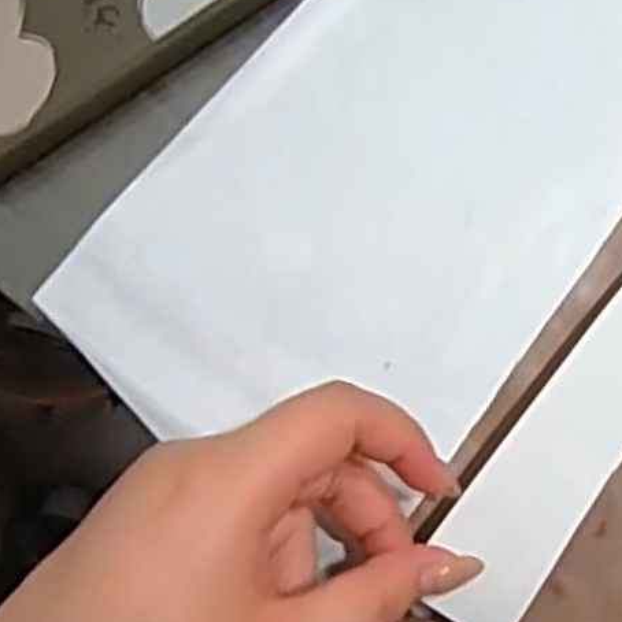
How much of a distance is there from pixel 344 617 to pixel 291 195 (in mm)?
143

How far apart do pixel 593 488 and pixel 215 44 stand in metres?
0.201

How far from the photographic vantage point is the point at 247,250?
376 millimetres

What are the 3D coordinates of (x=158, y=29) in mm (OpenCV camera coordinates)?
(-53, -99, 386)

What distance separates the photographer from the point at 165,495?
0.294 metres

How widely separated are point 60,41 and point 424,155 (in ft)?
0.436

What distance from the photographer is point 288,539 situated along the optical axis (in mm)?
341

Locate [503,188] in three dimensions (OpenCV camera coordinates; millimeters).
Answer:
(67, -43, 373)

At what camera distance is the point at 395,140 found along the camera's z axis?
37.7 cm

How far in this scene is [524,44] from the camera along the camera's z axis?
376mm

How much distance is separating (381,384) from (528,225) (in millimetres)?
74

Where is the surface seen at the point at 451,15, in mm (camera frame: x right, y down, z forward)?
(50, -105, 379)

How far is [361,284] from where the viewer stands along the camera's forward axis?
37.3 centimetres

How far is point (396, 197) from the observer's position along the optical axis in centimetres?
37.6

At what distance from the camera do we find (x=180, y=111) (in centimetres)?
38.9

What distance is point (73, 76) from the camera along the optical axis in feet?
1.275

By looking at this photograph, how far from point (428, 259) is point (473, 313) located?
0.079 ft
